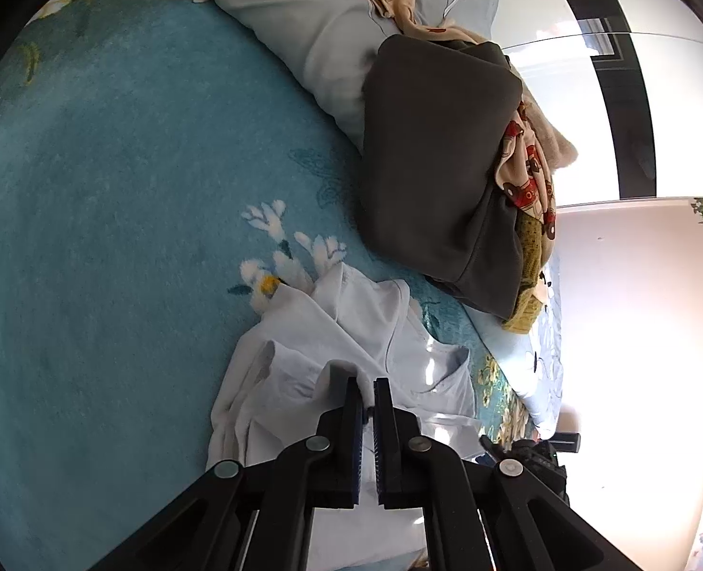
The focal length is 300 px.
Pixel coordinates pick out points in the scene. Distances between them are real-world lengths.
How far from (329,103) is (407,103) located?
0.071 meters

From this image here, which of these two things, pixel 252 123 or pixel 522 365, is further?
pixel 522 365

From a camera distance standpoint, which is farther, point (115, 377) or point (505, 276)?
point (505, 276)

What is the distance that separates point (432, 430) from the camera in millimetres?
263

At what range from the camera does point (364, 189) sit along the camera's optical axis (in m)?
0.245

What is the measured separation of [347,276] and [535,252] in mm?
233

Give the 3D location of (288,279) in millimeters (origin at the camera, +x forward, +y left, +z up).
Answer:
(206, 45, 4)

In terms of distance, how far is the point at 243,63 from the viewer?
18.5cm

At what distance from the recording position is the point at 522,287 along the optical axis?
12.46 inches

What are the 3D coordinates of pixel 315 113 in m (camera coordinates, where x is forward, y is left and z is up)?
(0.239, 0.035, 0.161)

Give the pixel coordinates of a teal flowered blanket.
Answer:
(119, 186)

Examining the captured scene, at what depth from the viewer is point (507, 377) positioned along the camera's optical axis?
52.6cm

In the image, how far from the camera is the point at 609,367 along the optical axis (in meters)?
1.218

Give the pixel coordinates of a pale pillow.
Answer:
(311, 24)

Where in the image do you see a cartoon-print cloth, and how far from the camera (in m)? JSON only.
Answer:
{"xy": [527, 172], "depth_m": 0.272}

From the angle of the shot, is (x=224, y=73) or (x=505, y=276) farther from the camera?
(x=505, y=276)

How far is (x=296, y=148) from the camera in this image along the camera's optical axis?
8.76 inches

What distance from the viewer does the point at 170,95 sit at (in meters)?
0.145

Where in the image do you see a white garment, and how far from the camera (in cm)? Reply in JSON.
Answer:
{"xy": [340, 344], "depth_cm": 19.3}

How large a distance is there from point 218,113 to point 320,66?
0.097 m

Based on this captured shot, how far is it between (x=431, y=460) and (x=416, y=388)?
233mm
